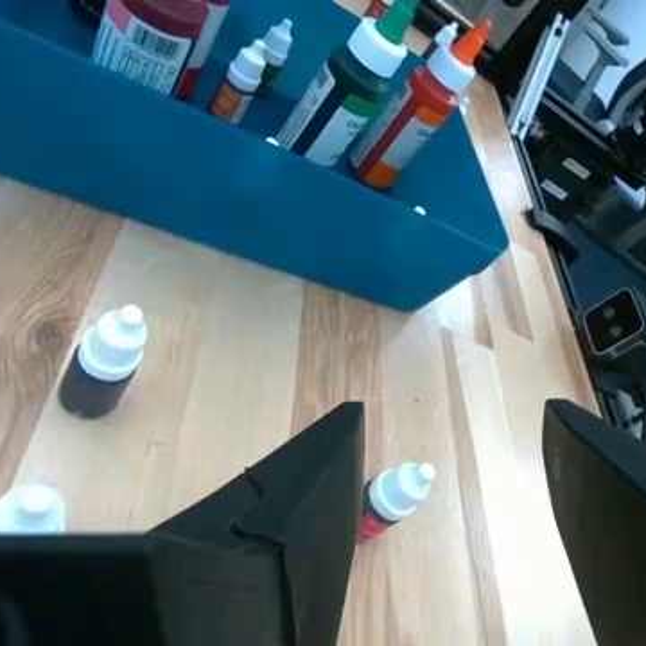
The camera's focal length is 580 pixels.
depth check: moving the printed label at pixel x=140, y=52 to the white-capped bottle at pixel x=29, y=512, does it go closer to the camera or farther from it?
closer
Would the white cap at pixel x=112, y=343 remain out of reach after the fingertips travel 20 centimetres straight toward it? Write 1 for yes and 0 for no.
0
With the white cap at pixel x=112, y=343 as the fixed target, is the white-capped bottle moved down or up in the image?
up
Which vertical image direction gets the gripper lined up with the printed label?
up
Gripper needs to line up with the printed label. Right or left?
left
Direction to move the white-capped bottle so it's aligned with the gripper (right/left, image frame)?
right
